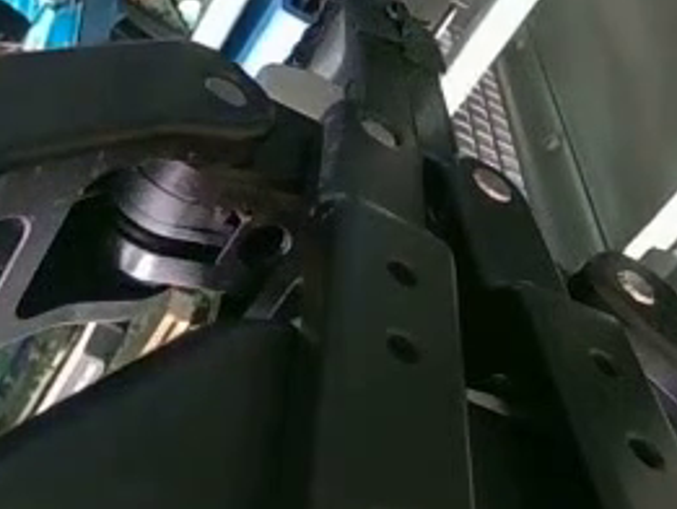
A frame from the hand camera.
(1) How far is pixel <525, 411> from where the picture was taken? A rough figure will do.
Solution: 0.09 metres
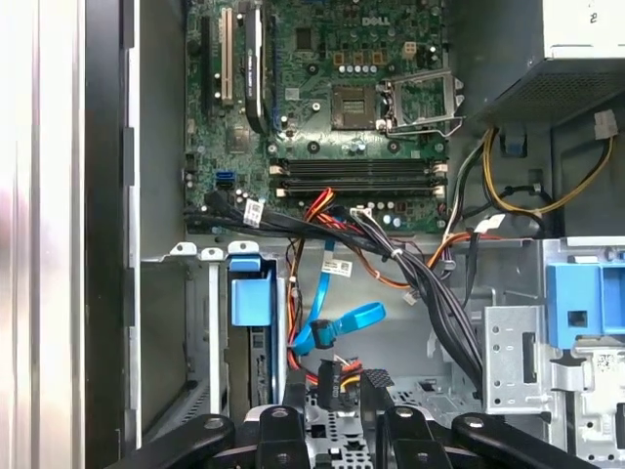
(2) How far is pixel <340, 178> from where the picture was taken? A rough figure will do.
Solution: 0.36 metres
